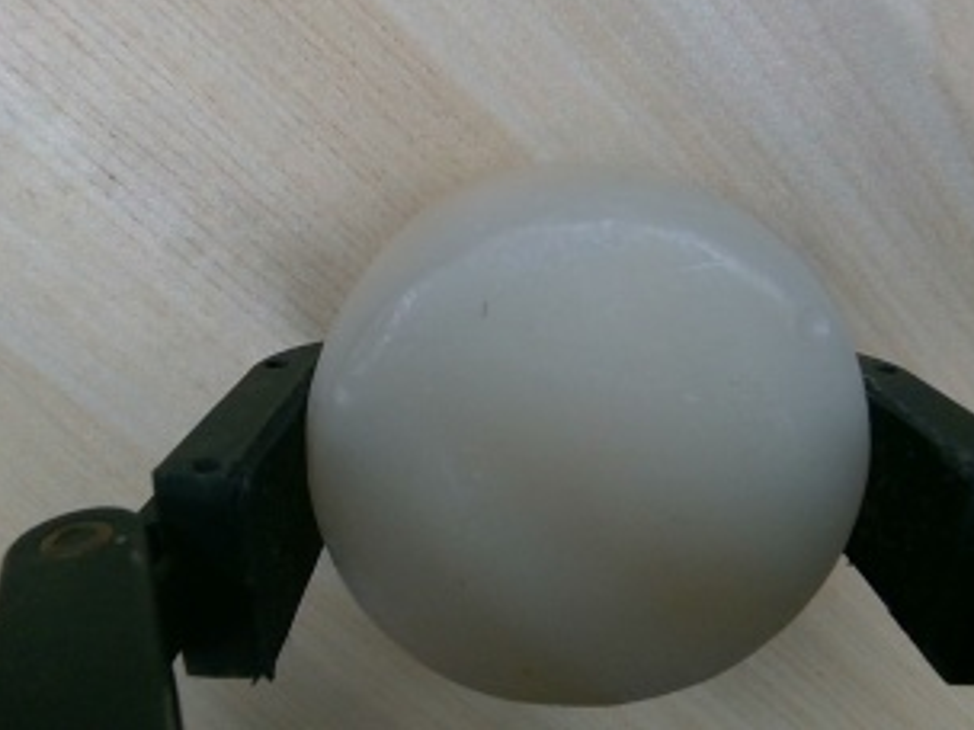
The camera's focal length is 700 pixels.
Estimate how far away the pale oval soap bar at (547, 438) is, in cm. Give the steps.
True size ≈ 6.4 cm
Opposite edges: (309, 438), (866, 438)
Apparent size = 866 − 309 = 557 px
Distance from the camera = focal length × true size / apparent size = 700 × 6.4 / 557 = 8.0 cm
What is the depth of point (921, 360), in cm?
12.3
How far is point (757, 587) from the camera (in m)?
0.079
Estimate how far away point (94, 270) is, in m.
0.111
